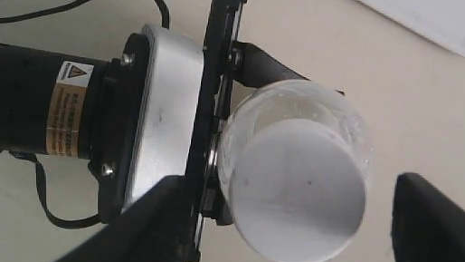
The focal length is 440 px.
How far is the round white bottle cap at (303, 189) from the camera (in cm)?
12.2
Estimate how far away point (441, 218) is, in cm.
9.2
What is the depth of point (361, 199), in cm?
12.5
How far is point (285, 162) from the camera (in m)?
0.125
